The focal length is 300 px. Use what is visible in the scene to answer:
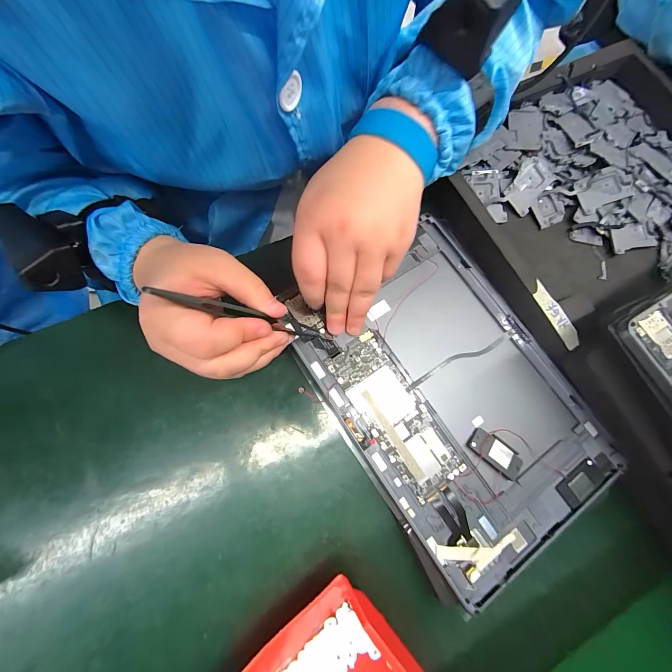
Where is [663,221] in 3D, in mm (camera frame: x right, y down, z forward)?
(312, -109, 285)

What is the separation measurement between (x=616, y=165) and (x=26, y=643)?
0.60 meters

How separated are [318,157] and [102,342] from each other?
231mm

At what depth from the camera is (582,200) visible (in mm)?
283

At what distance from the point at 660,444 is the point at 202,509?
0.32m

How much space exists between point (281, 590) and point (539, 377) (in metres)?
0.25

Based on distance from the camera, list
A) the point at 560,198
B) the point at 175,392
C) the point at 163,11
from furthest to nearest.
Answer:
the point at 560,198 → the point at 175,392 → the point at 163,11

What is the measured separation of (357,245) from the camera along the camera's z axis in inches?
7.06

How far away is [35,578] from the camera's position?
0.20 meters

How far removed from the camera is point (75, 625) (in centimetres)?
19.8

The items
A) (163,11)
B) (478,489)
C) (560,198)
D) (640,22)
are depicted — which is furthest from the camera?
(640,22)

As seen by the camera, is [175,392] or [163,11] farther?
[175,392]

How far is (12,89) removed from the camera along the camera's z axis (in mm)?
152

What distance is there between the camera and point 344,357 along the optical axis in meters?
0.23

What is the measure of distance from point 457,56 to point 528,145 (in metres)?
0.18

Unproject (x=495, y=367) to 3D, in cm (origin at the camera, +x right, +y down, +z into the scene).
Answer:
(13.3, 2.6, 24.9)

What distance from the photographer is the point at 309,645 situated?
0.20 meters

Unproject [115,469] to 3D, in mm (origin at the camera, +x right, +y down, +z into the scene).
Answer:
(-165, 100, 224)

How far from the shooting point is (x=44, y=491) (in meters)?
0.21

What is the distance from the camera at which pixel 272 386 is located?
9.76 inches

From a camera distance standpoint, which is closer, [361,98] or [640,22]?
[361,98]

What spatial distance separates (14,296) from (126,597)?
0.41 m

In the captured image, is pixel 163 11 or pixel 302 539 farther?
pixel 302 539
